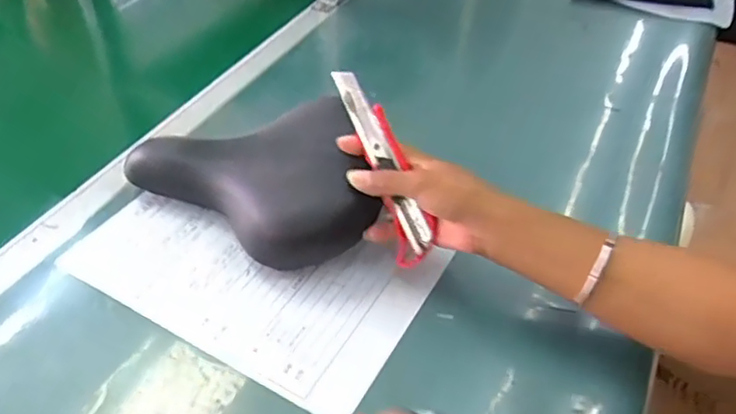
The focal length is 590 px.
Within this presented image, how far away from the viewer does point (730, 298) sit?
0.386 meters

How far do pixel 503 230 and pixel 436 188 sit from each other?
0.194ft

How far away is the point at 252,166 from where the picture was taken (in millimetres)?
541

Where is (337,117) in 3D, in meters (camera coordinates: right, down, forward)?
(-0.028, -0.082, 0.539)

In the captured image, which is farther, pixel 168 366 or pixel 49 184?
pixel 49 184

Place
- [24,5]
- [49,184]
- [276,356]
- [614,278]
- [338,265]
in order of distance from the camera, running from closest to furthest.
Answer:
[614,278], [276,356], [338,265], [24,5], [49,184]

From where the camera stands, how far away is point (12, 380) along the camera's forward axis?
0.436 metres

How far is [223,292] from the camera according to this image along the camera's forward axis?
502 millimetres

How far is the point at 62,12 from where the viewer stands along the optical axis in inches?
45.67

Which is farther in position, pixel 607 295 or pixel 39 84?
pixel 39 84

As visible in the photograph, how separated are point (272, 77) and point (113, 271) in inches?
12.25

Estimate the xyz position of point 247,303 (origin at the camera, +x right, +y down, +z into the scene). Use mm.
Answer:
(-100, 80, 493)

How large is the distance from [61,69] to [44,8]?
0.402ft

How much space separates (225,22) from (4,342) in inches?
41.21

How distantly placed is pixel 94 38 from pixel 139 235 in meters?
0.837

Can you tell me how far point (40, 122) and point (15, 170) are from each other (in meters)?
0.108

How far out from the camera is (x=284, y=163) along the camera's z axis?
53.4 cm

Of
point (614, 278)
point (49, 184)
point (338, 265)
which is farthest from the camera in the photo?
point (49, 184)

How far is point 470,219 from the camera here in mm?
448

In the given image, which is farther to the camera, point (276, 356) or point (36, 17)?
point (36, 17)

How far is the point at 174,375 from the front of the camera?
17.34 inches

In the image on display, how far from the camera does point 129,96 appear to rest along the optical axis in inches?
51.34

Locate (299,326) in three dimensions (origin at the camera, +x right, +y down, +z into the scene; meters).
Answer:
(-0.055, 0.096, 0.477)
